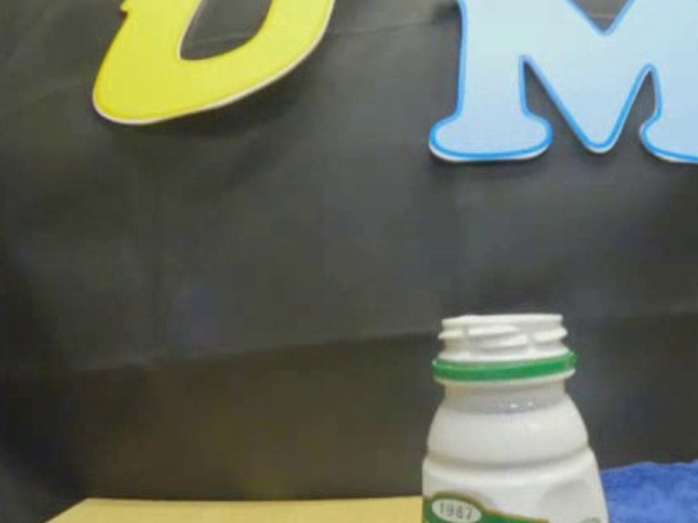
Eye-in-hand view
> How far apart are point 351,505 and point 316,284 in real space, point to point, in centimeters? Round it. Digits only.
26
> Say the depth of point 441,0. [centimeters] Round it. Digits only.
56
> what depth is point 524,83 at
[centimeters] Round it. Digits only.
52
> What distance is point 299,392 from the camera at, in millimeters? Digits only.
522
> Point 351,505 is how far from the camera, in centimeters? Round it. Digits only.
49
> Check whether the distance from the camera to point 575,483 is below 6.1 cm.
no
